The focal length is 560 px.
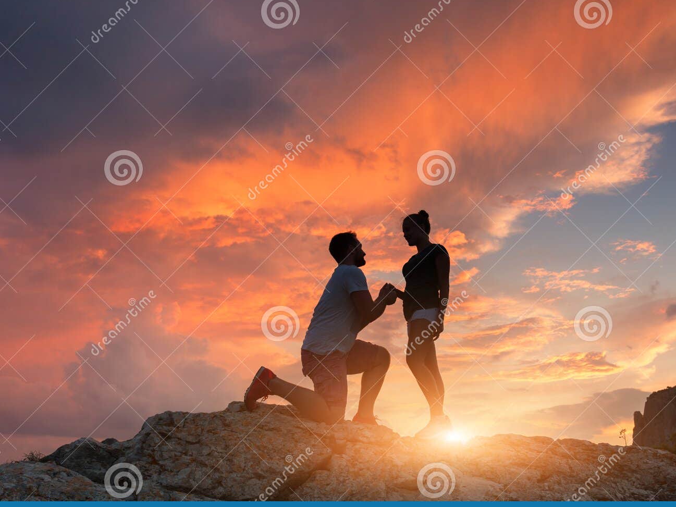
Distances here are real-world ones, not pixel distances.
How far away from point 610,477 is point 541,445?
42.4 inches

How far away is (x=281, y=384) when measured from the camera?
8064mm

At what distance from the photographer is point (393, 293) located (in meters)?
8.87

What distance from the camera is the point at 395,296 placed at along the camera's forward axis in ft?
29.3

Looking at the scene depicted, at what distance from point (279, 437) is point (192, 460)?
114 cm

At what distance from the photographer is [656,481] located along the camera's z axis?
24.7 feet

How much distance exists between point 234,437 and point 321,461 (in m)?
1.23

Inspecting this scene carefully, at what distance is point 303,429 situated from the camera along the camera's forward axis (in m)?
7.81

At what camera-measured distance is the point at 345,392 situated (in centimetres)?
839

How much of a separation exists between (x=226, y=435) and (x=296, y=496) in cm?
136

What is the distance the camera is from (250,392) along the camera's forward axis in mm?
8228

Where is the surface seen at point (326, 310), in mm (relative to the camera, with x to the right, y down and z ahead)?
(-178, 878, 8512)

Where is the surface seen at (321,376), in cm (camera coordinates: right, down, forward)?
(-24, 184, 830)

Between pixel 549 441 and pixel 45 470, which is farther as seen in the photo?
pixel 549 441

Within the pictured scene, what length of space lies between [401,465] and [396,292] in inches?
111

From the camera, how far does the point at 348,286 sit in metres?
8.35

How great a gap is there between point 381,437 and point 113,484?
11.3 ft

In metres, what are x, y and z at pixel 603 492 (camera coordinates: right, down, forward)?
(3.45, 3.10, 7.13)

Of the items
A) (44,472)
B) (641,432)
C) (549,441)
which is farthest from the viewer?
(641,432)

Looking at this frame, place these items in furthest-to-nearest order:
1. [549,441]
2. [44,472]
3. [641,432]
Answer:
[641,432] → [549,441] → [44,472]

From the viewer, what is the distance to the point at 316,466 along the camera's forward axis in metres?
7.19

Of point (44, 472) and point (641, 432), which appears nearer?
point (44, 472)

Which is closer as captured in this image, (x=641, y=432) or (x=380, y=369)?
(x=380, y=369)
